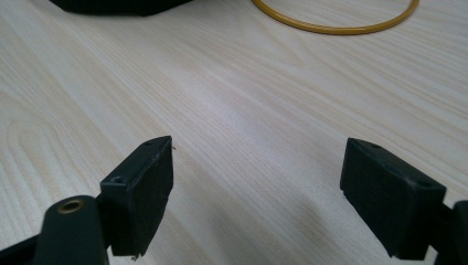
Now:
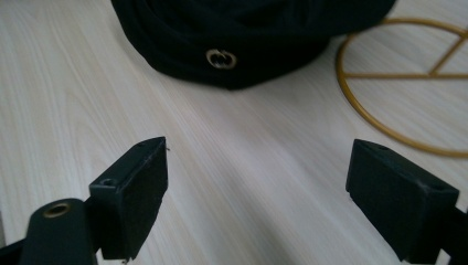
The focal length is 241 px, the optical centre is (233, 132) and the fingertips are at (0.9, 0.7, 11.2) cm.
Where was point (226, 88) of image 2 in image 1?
[139, 15]
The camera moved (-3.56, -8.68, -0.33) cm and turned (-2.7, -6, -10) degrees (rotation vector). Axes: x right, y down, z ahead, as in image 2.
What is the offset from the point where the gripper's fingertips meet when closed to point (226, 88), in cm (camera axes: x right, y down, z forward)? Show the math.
In image 1: (139, 15)
Lens distortion: small
Without the rotation = (139, 15) rotated by (2.7, 6, 10) degrees = (187, -8)
Shift in y = -8 - 88 = -96 px
Pixels from centre = -8 - 132 = -140 px
Depth = (focal length * move down - pixels from centre * move ahead) / shift = (241 * (-8.68) - (-140) * (-0.33)) / (-96) = (-2091.88 - 46.2) / (-96) = -2138.08 / (-96) = 22.3 cm
Right of the camera = (x - centre x) * depth / focal length = (226 - 233) * 22.3 / 241 = -0.6 cm
Down from the camera = (y - centre y) * depth / focal length = (88 - 132) * 22.3 / 241 = -4.1 cm
Offset = (right, down, depth) - fingertips = (-0.6, -4.1, 22.3) - (0.9, 0.7, 11.2) = (-1.5, -4.8, 11.1) cm
Between the fingers? no
